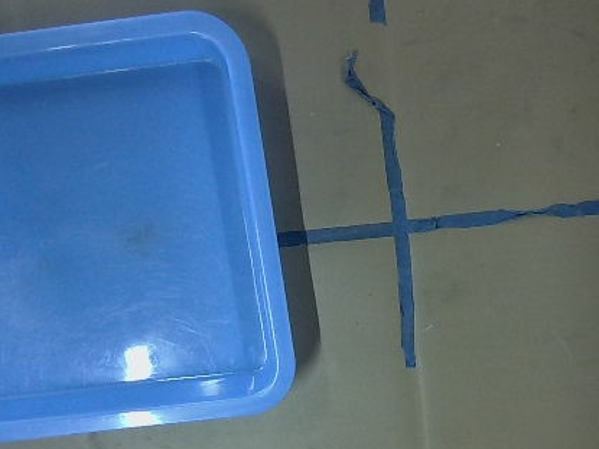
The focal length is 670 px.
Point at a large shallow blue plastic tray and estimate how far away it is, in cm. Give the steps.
Position in the image: (107, 293)
Edges: (70, 26), (114, 427)
Size in pixels = sqrt((114 - 70)**2 + (427 - 26)**2) = 403 px
Physical size ~ 26.2 cm
Depth = focal length * physical size / size in pixels = 670 * 26.2 / 403 = 43.6 cm
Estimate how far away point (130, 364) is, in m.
0.489
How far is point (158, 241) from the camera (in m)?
0.469
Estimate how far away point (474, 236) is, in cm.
46.7
